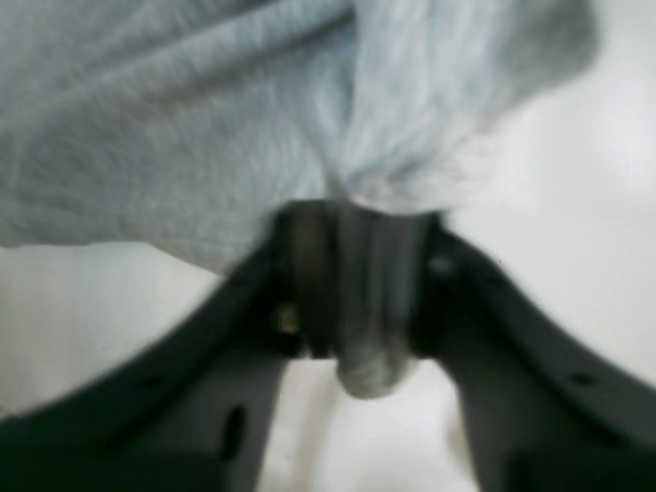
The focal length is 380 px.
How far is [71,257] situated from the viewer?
26.1cm

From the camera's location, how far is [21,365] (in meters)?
0.309

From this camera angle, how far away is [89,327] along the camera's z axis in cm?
26.1

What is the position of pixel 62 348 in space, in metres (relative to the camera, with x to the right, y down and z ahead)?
(-0.182, 0.071, 0.278)

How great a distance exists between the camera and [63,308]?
27.3 centimetres

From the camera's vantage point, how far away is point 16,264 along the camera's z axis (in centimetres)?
29.7

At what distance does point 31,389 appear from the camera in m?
0.306

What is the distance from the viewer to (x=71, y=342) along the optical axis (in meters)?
0.272

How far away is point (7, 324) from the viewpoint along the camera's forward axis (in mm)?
314

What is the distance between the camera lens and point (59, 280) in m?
0.272
